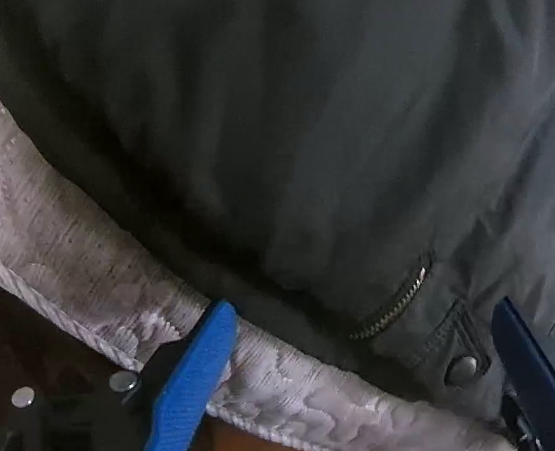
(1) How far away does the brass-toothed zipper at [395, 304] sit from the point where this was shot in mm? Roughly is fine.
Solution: about 146 mm
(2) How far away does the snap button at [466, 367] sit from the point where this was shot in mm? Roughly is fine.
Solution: about 171 mm
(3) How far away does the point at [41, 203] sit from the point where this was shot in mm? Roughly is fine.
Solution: about 109 mm
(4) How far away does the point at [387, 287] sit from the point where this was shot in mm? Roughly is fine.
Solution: about 142 mm
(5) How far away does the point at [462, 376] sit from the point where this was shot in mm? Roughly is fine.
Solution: about 172 mm
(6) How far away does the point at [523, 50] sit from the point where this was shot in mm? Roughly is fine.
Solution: about 144 mm
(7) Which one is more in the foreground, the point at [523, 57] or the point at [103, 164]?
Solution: the point at [103, 164]
